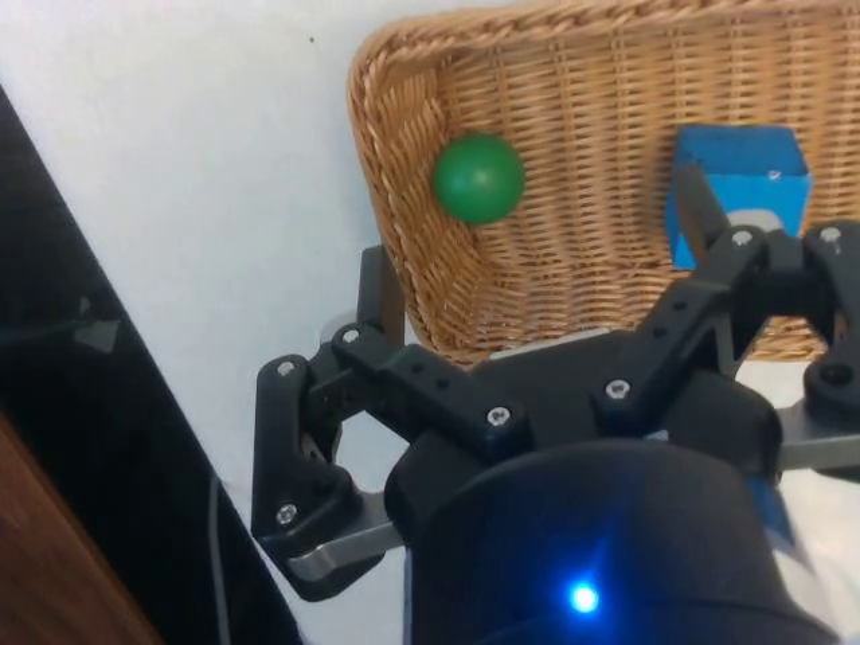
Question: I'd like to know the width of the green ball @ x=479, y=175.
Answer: Roughly 1.8 inches.

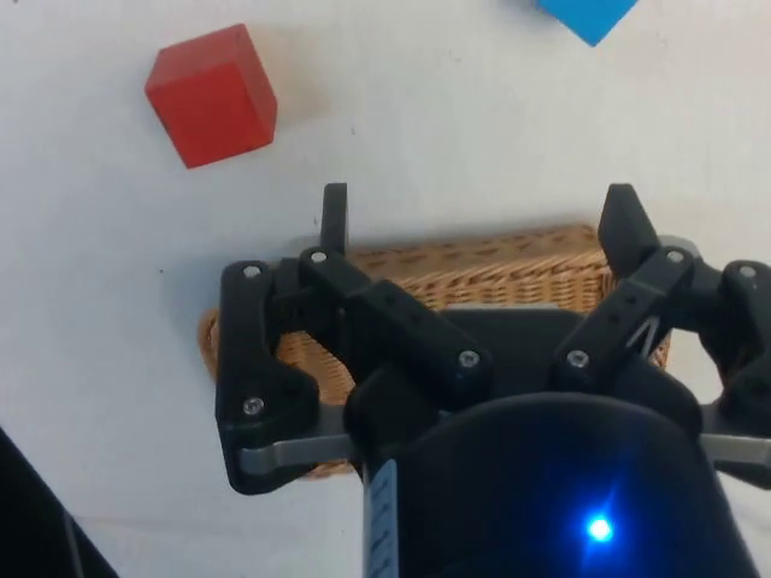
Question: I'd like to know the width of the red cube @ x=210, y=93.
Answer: Roughly 2.5 inches.

